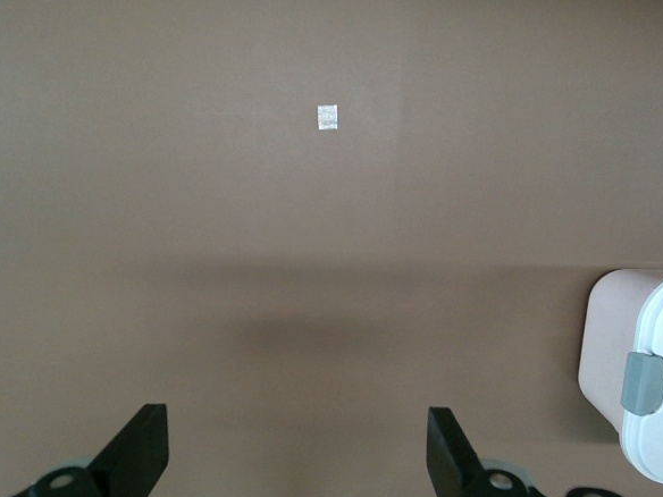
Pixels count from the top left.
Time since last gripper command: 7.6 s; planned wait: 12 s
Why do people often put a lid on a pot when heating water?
A lid traps heat and steam, so the water boils faster and uses less energy.
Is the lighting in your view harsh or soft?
Soft and fairly dim
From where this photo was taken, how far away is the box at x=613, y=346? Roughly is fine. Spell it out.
fifty-two centimetres
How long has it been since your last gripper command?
It has been 7.6 seconds since my last gripper command.
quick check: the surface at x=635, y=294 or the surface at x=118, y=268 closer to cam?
the surface at x=635, y=294
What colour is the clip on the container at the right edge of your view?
Grey
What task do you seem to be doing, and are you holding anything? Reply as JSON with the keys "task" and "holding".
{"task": "unclear, perhaps approaching a small square or a container on a plain surface", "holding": null}
